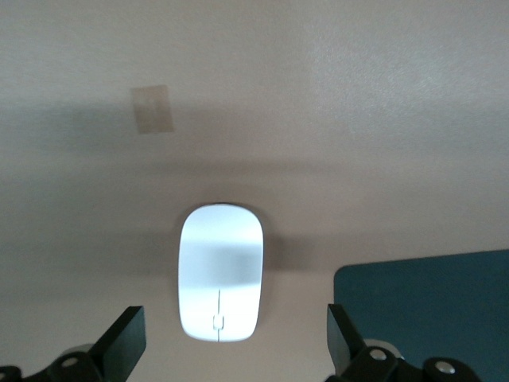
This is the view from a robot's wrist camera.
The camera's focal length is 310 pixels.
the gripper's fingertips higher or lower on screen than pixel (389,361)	higher
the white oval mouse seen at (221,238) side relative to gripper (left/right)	left
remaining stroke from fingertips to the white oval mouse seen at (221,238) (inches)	2
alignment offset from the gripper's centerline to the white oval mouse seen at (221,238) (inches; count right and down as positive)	-1, -1
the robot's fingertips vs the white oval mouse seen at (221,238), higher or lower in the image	lower
